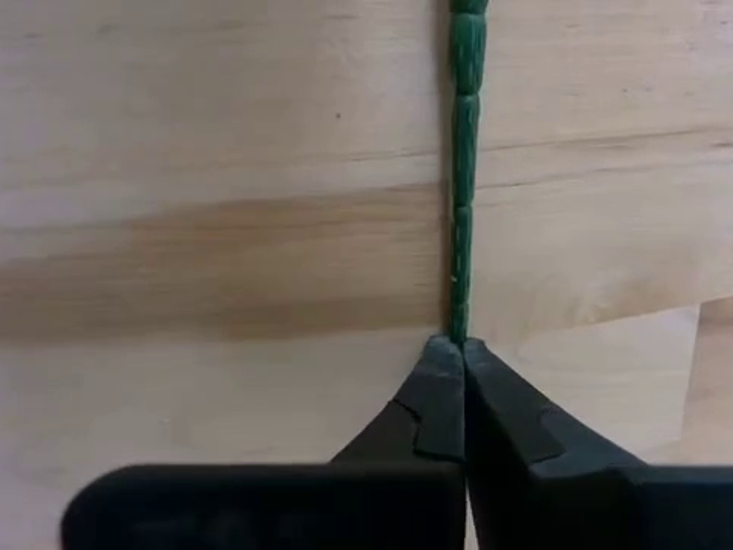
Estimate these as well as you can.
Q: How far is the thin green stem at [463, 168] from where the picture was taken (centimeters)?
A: The depth is 9cm.
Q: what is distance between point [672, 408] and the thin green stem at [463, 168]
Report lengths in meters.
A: Approximately 0.09m.
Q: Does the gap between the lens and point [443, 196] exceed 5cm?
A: yes
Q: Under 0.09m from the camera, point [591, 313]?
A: no
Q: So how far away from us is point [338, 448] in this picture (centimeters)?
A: It's 11cm away.
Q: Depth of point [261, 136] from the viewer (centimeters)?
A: 9cm or so.
